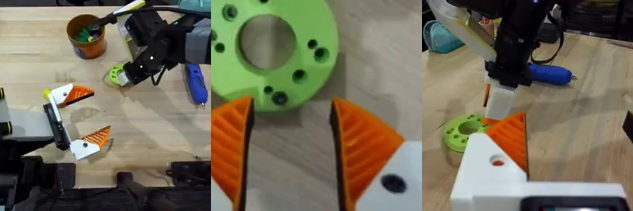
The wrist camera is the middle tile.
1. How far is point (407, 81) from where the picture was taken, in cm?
24.8 centimeters
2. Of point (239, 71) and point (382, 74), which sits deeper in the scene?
point (382, 74)
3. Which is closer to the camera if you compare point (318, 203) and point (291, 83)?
point (291, 83)
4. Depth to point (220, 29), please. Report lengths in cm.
19.7 centimeters
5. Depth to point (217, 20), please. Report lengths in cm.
19.5 centimeters
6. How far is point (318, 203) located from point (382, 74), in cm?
11.3 centimeters
